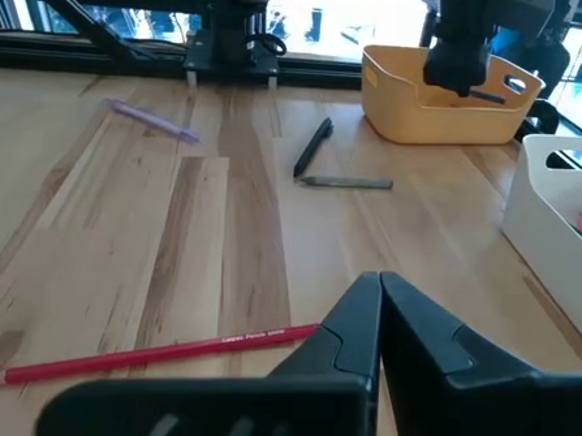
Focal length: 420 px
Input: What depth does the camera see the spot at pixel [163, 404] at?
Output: 1.4 inches
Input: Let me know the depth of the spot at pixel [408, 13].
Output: 109.3 inches
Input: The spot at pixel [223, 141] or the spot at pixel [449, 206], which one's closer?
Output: the spot at pixel [449, 206]
